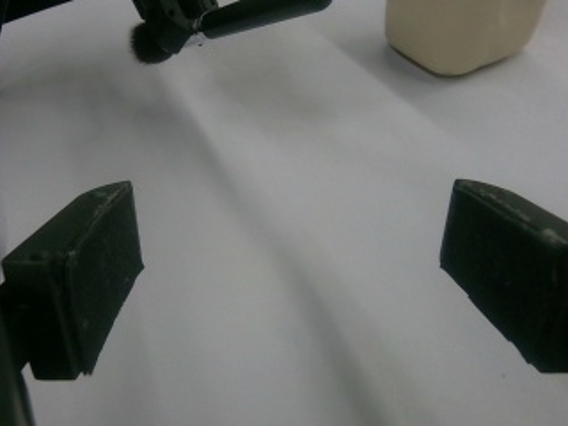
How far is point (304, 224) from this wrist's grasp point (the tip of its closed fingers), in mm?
94

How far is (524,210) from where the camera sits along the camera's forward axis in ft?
0.268

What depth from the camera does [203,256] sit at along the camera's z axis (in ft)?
0.656

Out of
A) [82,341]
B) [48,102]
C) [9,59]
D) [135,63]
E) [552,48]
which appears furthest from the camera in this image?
[9,59]

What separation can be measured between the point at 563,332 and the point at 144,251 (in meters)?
0.185

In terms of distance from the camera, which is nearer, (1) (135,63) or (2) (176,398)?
(2) (176,398)

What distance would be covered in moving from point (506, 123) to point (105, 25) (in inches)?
15.26

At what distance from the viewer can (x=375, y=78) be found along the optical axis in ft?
0.929

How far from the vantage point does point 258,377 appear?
159 mm

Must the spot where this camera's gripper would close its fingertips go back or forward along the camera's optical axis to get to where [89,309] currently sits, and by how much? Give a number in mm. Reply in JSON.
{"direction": "back", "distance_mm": 42}

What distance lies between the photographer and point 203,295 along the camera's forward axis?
186 mm

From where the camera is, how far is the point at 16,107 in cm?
31.7

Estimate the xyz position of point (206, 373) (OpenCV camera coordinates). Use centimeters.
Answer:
(-3.3, 6.8, 16.2)

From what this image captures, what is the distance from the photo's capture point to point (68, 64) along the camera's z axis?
1.159 feet

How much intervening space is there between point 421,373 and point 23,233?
22.9cm

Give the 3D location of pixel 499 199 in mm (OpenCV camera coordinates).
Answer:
(47, -3, 86)

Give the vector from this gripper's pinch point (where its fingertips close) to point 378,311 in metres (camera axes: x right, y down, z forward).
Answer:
(0.039, 0.037, 0.059)

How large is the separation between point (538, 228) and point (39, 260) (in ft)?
0.295

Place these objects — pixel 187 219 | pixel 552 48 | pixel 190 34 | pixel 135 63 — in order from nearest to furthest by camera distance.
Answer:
1. pixel 190 34
2. pixel 187 219
3. pixel 552 48
4. pixel 135 63

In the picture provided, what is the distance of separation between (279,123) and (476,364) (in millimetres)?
180

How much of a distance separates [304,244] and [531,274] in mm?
128

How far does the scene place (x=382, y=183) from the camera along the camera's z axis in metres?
0.219

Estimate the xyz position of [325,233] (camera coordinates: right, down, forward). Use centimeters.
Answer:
(2.1, 1.1, 20.1)

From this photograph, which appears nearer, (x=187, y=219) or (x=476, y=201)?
(x=476, y=201)

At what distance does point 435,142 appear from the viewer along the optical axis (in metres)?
0.235

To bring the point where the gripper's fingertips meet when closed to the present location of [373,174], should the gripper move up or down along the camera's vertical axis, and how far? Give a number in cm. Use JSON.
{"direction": "up", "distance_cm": 2.8}

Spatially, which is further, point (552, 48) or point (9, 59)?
point (9, 59)
